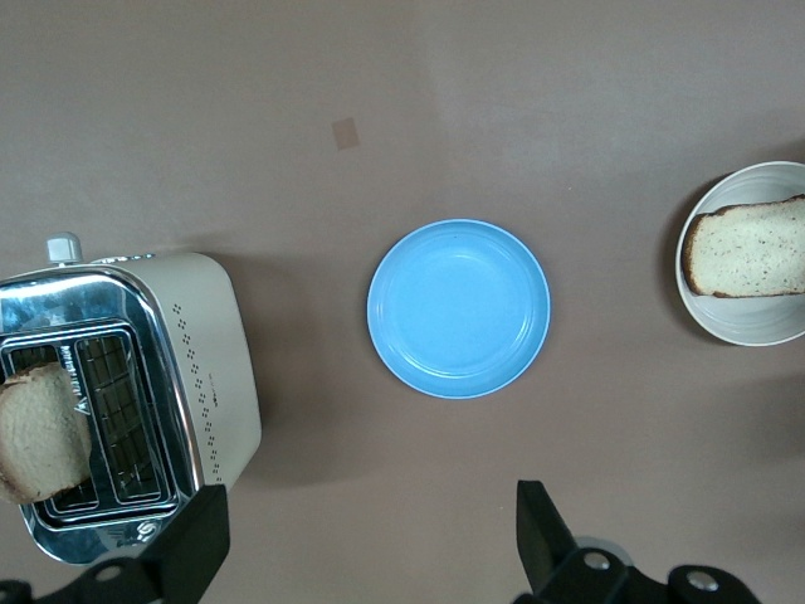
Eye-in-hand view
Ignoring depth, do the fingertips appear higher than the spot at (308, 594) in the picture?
Yes.

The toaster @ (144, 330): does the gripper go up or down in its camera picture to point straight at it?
Shift up, then it points at the toaster @ (144, 330).

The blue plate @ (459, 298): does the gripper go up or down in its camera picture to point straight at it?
Shift up, then it points at the blue plate @ (459, 298).

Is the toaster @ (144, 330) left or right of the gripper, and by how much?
Something like 19.1 cm left.

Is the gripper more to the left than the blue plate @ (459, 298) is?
yes

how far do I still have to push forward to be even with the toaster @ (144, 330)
Something like 21.0 cm.

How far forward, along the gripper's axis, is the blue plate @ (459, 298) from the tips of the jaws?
38.6 cm ahead.

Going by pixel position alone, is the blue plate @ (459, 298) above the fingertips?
Yes.

